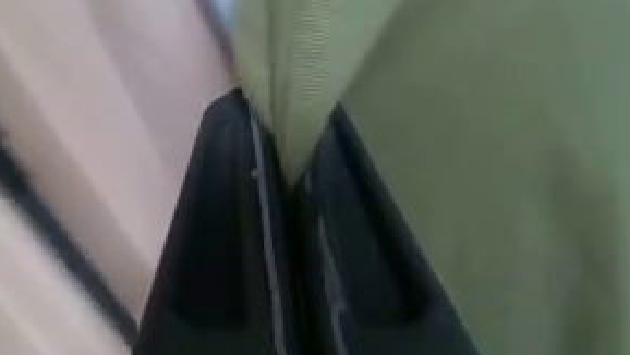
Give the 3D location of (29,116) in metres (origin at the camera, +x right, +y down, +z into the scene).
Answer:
(-0.311, -0.066, 0.745)

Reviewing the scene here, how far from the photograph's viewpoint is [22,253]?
755mm

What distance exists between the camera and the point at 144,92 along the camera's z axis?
2.484 ft

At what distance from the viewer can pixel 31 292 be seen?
81.0 cm

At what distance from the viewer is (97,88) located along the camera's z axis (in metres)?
0.756

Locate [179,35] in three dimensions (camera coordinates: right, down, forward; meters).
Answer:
(-0.136, -0.141, 0.698)

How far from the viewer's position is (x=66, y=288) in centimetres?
80.5

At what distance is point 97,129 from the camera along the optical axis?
790 millimetres

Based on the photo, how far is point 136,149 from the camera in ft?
2.704

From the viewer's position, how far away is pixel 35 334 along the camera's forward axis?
2.888 feet

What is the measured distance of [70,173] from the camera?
0.812 metres

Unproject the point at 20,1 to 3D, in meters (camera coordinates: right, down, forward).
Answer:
(-0.290, -0.174, 0.667)
